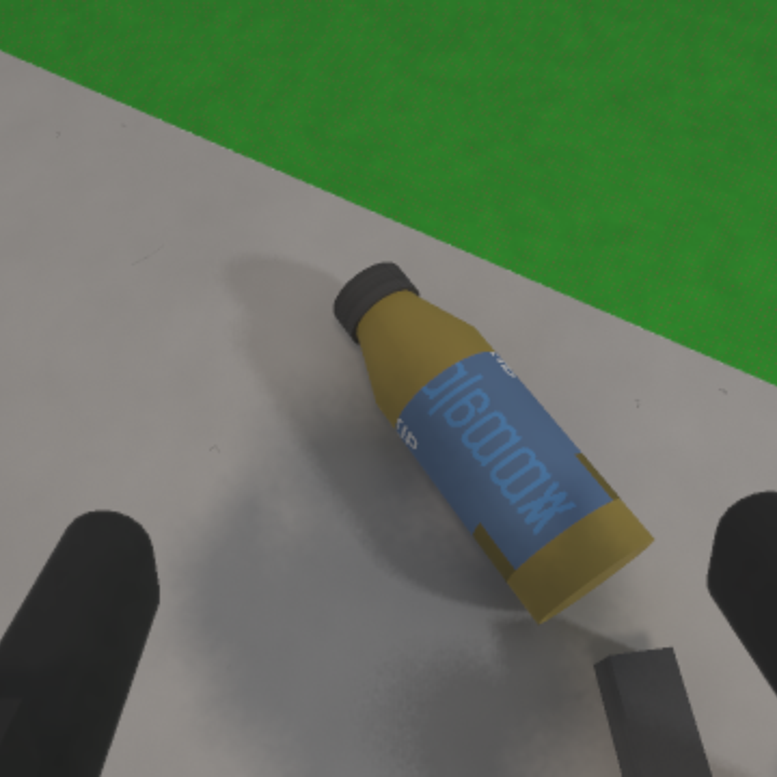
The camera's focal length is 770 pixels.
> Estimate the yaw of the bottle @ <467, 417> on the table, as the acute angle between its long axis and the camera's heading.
31°
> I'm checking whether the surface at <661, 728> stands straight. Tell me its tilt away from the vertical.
90°
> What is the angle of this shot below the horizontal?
63°
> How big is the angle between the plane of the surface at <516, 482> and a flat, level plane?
18°
